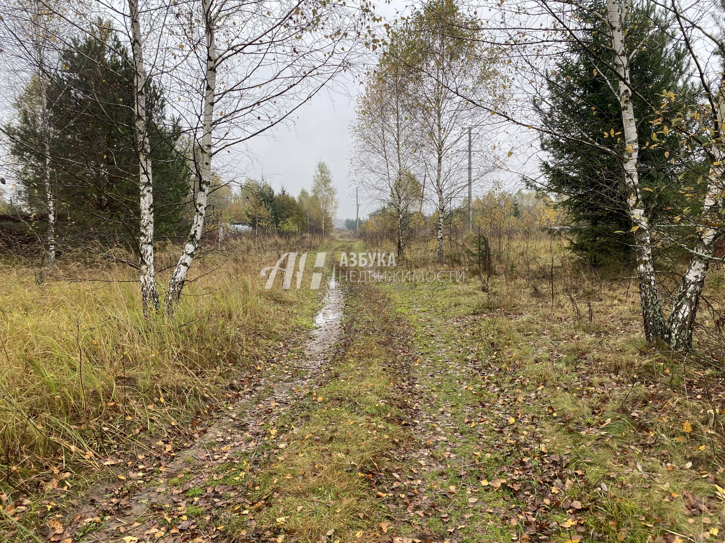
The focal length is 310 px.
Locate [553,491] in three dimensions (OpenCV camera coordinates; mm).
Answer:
(1663, 1917, 2725)

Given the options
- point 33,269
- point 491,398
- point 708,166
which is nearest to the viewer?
point 708,166

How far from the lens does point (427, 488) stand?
2979mm

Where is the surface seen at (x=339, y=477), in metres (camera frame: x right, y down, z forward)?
(-0.22, 1.96, 2.96)

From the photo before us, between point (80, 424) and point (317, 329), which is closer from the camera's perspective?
point (80, 424)

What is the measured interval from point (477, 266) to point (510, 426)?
8.35 meters

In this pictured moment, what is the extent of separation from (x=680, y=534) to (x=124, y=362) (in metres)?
5.68

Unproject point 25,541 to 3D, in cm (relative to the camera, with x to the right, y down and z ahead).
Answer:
(-244, 195, 226)

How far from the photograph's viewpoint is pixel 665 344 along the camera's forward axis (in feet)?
13.8

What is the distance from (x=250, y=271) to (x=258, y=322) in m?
3.37

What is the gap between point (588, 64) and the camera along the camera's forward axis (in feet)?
23.6

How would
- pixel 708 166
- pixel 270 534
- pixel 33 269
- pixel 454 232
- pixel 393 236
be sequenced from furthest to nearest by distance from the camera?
1. pixel 393 236
2. pixel 454 232
3. pixel 33 269
4. pixel 708 166
5. pixel 270 534

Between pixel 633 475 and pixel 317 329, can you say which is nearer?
pixel 633 475

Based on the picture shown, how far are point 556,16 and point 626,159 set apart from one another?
1.92m

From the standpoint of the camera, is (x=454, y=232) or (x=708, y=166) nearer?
(x=708, y=166)

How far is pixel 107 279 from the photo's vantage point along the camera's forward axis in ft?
19.6

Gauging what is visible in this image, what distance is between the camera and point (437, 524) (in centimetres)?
260

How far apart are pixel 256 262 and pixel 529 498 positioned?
1049cm

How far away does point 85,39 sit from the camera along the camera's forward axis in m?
4.36

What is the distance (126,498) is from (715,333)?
255 inches

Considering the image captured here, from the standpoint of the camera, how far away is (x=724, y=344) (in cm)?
346

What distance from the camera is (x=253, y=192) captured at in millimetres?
5043

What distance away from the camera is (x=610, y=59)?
6.77 meters
